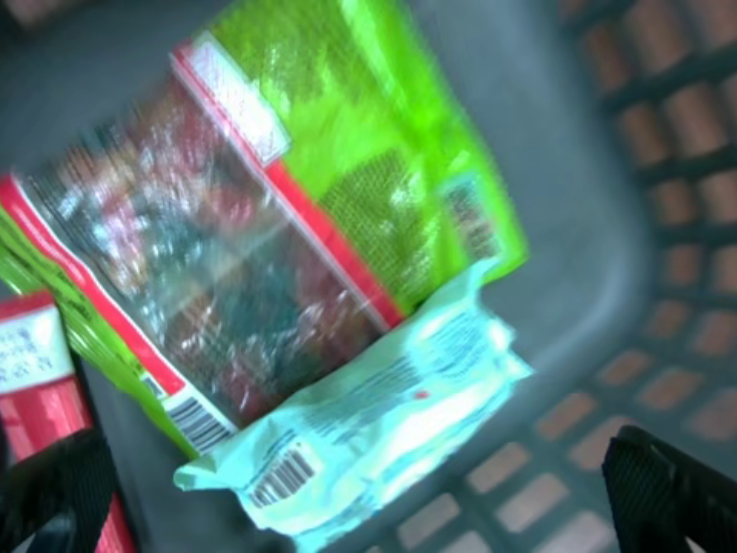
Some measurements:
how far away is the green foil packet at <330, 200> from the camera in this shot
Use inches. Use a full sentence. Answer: The camera sees the green foil packet at <330, 200> at a depth of 7.5 inches.
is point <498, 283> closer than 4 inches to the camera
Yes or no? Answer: No.
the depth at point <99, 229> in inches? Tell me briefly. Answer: Judging by eye, point <99, 229> is 6.9 inches from the camera.
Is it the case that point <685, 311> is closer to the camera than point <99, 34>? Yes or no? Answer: No.
